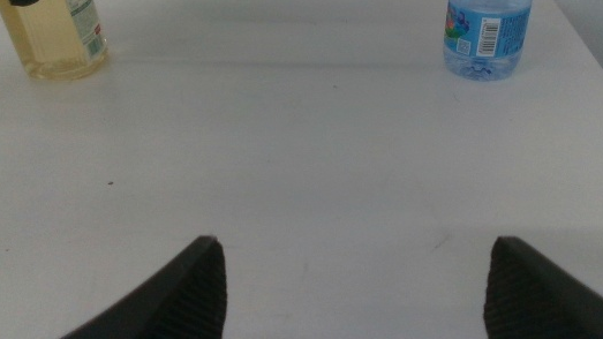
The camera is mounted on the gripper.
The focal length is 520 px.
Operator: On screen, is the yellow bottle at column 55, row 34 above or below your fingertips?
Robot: Above.
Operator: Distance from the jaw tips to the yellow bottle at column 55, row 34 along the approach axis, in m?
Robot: Approximately 0.320 metres.
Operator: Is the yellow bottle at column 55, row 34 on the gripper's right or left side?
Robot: Left.
